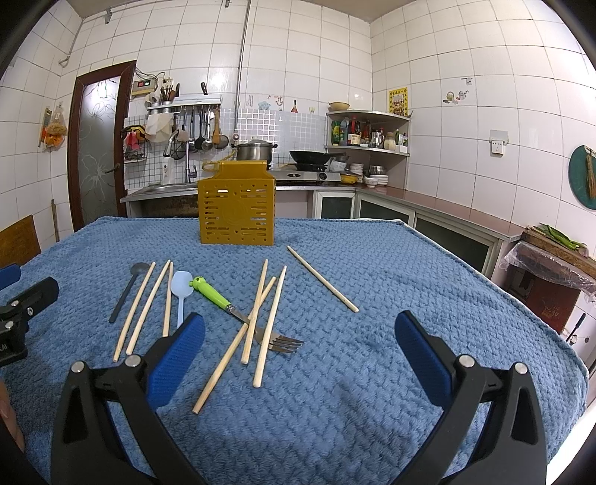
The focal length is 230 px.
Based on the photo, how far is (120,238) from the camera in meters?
0.444

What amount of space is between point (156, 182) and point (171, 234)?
1398 mm

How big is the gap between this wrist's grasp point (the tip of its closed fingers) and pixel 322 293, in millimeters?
175

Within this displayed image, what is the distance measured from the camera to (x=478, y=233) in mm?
755

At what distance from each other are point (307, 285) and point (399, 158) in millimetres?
1907

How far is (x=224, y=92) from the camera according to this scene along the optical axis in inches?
58.11

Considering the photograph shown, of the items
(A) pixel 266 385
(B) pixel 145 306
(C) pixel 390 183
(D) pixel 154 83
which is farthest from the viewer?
(C) pixel 390 183

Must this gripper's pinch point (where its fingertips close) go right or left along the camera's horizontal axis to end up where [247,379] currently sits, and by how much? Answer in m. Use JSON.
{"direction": "left", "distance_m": 0.044}

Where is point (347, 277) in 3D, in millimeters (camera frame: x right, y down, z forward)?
(74, 49, 341)

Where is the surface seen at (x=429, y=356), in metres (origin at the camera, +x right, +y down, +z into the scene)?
(0.049, 0.042, 0.068)

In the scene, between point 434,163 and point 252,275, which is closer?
point 252,275

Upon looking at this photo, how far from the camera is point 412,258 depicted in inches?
16.47

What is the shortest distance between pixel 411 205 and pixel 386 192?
0.336m

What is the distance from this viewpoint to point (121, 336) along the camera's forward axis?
0.574 feet

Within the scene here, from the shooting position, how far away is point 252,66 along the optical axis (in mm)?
1465

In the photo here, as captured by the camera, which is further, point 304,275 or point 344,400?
point 304,275

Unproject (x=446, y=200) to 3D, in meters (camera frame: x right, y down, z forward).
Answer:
(1.063, -0.318, 1.383)

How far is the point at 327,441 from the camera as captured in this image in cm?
11.4

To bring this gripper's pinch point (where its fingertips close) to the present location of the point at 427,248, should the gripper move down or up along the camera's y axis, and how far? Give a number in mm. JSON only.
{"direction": "up", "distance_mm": 28}

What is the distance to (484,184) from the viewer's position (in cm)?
111.0

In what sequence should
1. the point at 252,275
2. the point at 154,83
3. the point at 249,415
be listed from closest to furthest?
the point at 249,415, the point at 252,275, the point at 154,83

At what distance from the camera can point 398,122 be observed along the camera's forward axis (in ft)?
5.482

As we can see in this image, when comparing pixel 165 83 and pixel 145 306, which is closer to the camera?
pixel 145 306

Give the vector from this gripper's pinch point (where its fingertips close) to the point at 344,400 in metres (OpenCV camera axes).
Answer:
(0.035, 0.086, 0.018)

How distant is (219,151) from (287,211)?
0.765m

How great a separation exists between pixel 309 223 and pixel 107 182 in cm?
184.8

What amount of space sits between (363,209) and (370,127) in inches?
36.17
